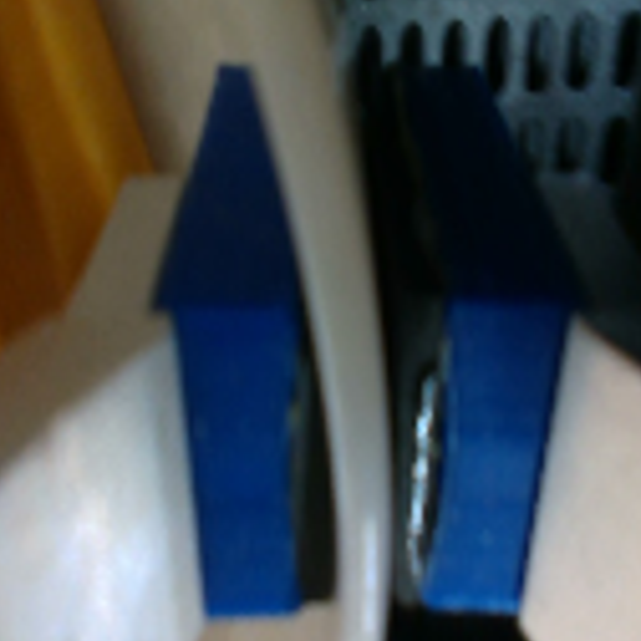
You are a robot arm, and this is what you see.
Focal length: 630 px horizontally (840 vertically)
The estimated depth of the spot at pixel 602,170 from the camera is 6.6 inches.
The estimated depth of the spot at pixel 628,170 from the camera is 6.7 inches.
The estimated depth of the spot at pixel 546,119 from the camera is 6.4 inches.
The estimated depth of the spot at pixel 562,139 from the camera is 6.5 inches.
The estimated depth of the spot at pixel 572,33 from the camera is 6.2 inches.
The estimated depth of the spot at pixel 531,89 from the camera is 6.3 inches.
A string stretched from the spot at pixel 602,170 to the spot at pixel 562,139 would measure 0.5 inches.
